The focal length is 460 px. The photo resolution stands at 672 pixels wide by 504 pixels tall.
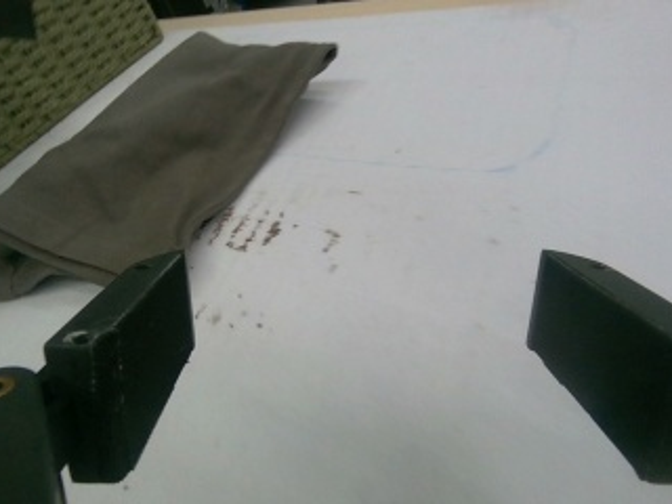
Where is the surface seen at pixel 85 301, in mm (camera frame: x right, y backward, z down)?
(-130, -230, 25)

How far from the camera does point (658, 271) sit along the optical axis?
0.170 meters

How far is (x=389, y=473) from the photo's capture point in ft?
0.470

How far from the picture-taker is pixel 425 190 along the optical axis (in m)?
0.229

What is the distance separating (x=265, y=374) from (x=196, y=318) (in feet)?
0.160

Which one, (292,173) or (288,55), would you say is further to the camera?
(288,55)

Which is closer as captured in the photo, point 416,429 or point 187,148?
point 416,429

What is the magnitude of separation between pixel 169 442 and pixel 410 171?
0.169 meters

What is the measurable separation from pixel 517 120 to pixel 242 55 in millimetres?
179

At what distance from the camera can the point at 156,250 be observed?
0.232 metres

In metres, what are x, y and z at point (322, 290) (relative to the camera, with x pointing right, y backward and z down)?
(-0.006, -0.200, 0.017)

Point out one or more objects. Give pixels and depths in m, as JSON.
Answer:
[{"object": "cloth", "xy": [145, 158], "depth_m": 0.261}]

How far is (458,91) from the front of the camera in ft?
0.931

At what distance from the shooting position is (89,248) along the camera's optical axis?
0.778 ft

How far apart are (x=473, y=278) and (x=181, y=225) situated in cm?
15.0

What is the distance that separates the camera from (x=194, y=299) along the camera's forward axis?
0.701ft

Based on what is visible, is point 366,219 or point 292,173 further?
point 292,173

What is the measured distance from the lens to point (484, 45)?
0.315 meters
